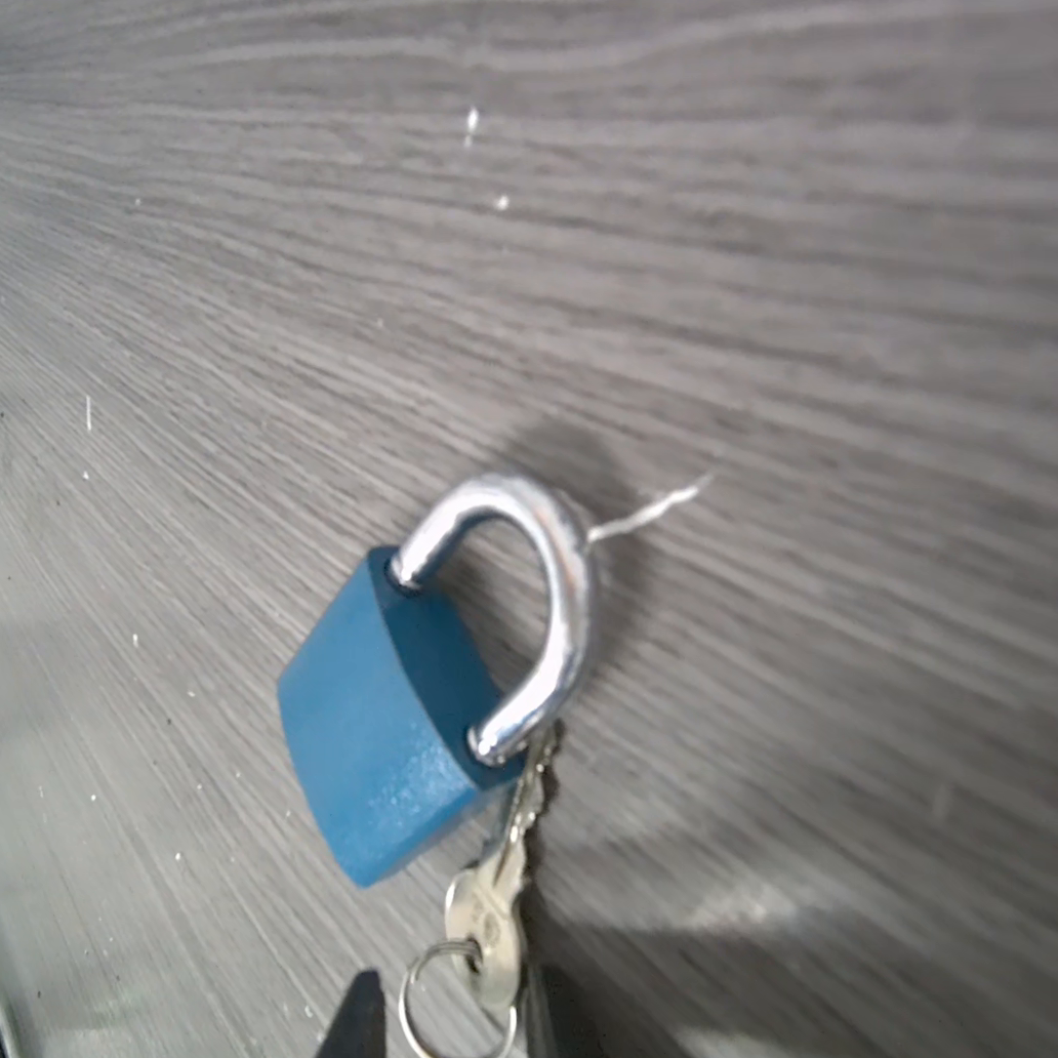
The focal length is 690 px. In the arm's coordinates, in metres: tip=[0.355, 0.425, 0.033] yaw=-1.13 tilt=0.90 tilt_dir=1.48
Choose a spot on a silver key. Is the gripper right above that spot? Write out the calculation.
Silver key: at (480, 904)
Spot straight below the gripper: (492, 982)
Gap right in the picture: about -0.002 m
Gap up in the picture: about 0.010 m
Picture right, in the arm's axes = (cos(yaw), sin(yaw)) = (cos(-1.13), sin(-1.13)) = (0.427, -0.904)
Picture up, in the arm's axes = (-sin(yaw), cos(yaw)) = (0.904, 0.427)
Move = gap right * picture right + gap up * picture up = -0.002 * (0.427, -0.904) + 0.010 * (0.904, 0.427) = (0.008, 0.006) m
Goal = tip + move = (0.355, 0.425) + (0.008, 0.006) = (0.363, 0.431) m
Length of the move = sqrt(0.008^2 + 0.006^2) = 0.010 m
Lined up (within 0.02 m)? 0.010 < 0.02, so yes
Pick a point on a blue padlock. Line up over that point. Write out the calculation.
Blue padlock: at (405, 734)
Spot straight below the gripper: (492, 982)
Gap right in the picture: about -0.006 m
Gap up in the picture: about 0.035 m
Picture right, in the arm's axes = (cos(yaw), sin(yaw)) = (cos(-1.13), sin(-1.13)) = (0.427, -0.904)
Picture up, in the arm's axes = (-sin(yaw), cos(yaw)) = (0.904, 0.427)
Move = gap right * picture right + gap up * picture up = -0.006 * (0.427, -0.904) + 0.035 * (0.904, 0.427) = (0.029, 0.020) m
Goal = tip + move = (0.355, 0.425) + (0.029, 0.020) = (0.384, 0.445) m
Length of the move = sqrt(0.029^2 + 0.020^2) = 0.035 m
Lined up to begin with (within 0.02 m)? 0.035 >= 0.02, so no
